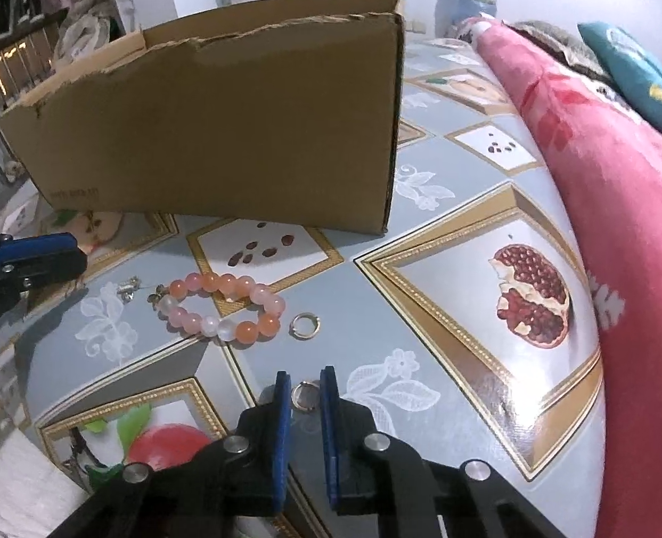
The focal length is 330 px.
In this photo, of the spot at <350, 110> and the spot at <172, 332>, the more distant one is the spot at <172, 332>.
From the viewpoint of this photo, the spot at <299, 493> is 0.099 meters away.
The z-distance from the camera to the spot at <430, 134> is 0.248 meters.
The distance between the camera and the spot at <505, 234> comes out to 0.173 meters.
